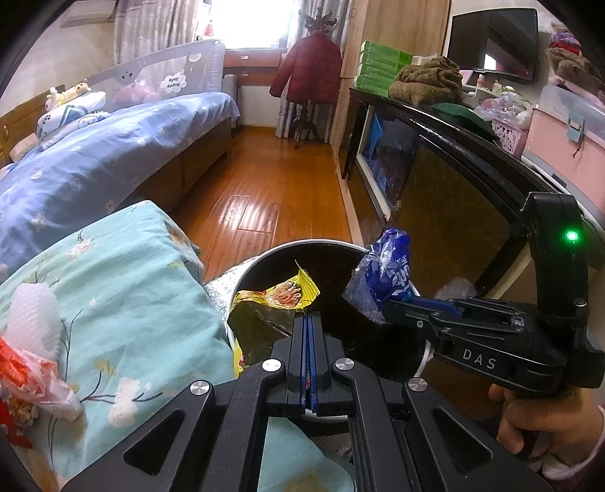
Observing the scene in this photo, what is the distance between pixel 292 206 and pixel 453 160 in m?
0.926

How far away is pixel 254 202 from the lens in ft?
3.953

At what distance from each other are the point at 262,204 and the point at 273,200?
0.074m

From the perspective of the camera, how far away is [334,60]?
4.732 ft

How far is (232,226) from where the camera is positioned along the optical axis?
103.0 cm

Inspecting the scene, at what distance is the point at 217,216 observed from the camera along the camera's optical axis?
1072 mm

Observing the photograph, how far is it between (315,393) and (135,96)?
227.0 centimetres

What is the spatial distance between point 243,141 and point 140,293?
212.8 centimetres

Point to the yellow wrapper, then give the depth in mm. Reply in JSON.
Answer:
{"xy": [270, 309], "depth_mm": 121}

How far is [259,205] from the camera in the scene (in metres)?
1.186

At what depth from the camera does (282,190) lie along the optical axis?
1328mm

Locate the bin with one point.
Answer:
[265, 261]

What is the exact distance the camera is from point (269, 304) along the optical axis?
0.399 ft

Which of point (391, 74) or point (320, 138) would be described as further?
point (320, 138)

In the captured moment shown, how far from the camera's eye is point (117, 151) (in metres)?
0.448

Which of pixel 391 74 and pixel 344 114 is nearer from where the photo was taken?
pixel 391 74

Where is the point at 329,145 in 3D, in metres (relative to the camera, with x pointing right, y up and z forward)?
(0.236, 1.120, 2.122)

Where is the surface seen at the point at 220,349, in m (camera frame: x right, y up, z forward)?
(-0.060, -0.063, 0.151)

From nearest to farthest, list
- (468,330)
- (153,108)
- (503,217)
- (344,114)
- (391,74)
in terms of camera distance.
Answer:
(468,330) < (503,217) < (153,108) < (391,74) < (344,114)
